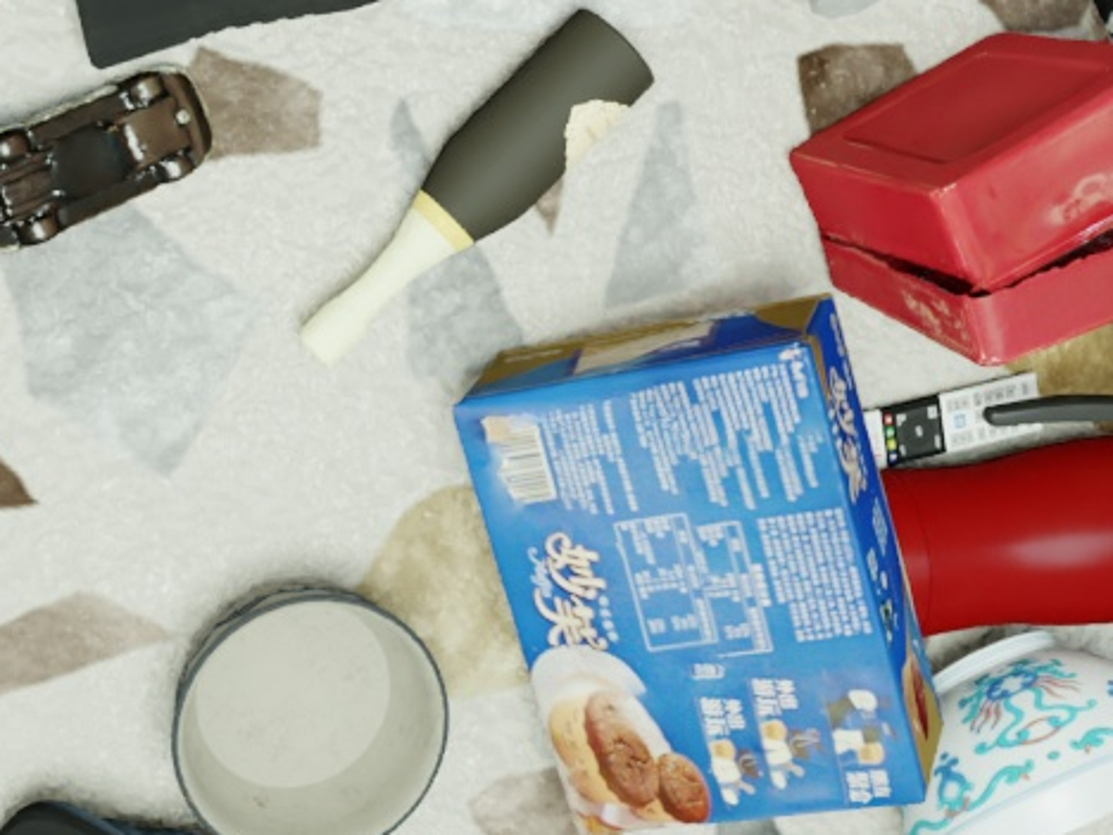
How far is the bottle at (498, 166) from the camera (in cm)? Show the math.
Edges: (626, 35), (310, 354)
Physical span ≈ 18.8 cm
Apparent span = √((626 − 310)² + (354 − 35)²) = 449 px
Focal length ≈ 2180 px
Distance = focal length × physical span / apparent span = 2180 × 18.8 / 449 = 91.3 cm
